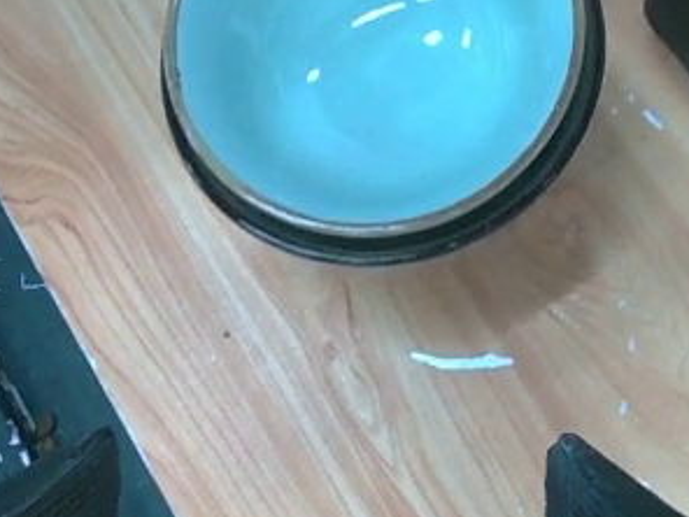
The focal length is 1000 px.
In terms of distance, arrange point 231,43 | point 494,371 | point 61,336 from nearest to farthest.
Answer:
point 231,43 → point 494,371 → point 61,336

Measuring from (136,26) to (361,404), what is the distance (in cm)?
16.6

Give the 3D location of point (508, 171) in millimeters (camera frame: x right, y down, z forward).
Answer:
(45, -24, 274)

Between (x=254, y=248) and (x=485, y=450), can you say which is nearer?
(x=485, y=450)

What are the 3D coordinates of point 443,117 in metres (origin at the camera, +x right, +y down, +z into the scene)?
(0.031, -0.043, 0.312)

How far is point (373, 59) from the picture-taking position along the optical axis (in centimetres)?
32.3

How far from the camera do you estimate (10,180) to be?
37.6 cm

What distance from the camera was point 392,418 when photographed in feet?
1.098

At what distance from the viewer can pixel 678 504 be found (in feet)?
1.034

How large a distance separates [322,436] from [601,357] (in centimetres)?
9.7

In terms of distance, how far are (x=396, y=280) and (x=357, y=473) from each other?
0.220ft

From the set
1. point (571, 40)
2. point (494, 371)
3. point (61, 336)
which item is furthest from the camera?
point (61, 336)

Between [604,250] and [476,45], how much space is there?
8.2 centimetres

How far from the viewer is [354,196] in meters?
0.295

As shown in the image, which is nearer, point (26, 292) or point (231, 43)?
point (231, 43)

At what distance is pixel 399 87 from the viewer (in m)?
0.320

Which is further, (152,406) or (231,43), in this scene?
(152,406)

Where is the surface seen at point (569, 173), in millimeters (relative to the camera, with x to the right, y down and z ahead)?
(78, -29, 347)

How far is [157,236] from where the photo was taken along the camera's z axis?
0.362 meters

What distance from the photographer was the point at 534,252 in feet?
1.121

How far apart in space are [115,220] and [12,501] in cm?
26.3

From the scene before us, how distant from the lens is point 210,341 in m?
0.350

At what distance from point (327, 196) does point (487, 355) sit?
8.4 centimetres
